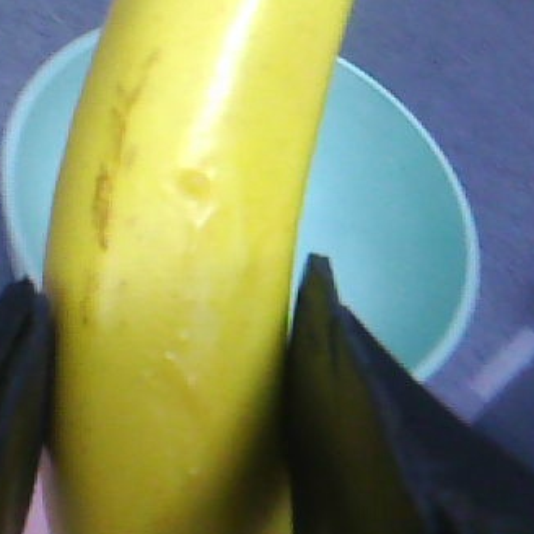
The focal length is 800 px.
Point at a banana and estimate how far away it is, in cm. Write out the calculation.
Location: (178, 199)
Opposite edges: (57, 184), (299, 215)
Span in the image = √((299 − 57)² + (215 − 184)²) = 244 px
True span ≈ 3.6 cm
Distance = focal length × true span ÷ span in the image = 800 × 3.6 ÷ 244 = 11.8 cm
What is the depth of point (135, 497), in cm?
10.8
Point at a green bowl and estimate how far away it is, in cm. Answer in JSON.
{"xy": [388, 215], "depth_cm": 37.4}
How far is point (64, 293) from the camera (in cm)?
11.3
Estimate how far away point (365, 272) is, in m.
0.37
